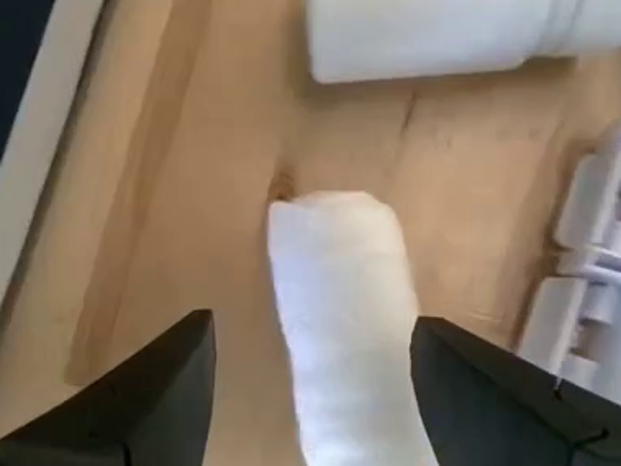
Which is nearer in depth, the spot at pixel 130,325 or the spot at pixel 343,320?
The spot at pixel 343,320, it seems.
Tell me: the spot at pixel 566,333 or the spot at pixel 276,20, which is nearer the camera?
It's the spot at pixel 566,333.
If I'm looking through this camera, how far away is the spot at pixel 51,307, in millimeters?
Looks like 149 mm.
